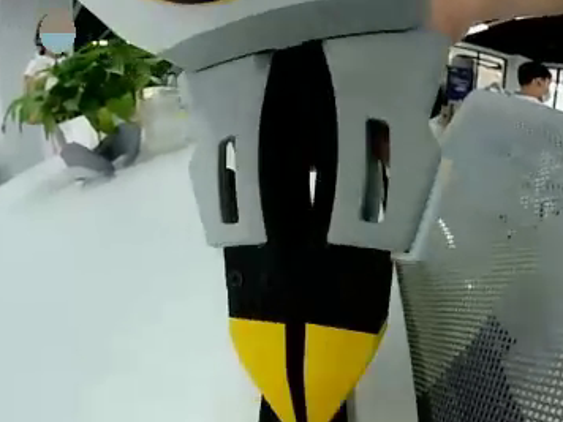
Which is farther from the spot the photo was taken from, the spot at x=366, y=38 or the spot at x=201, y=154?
the spot at x=201, y=154
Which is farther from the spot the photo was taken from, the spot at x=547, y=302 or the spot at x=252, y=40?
the spot at x=547, y=302
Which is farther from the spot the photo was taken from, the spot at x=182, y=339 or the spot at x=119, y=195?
the spot at x=119, y=195
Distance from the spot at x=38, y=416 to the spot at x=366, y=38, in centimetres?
about 22.7 cm
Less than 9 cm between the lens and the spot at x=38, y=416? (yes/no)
no
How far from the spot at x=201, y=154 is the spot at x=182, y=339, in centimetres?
about 12.1 cm
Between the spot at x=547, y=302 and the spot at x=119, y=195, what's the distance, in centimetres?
about 49.9 cm
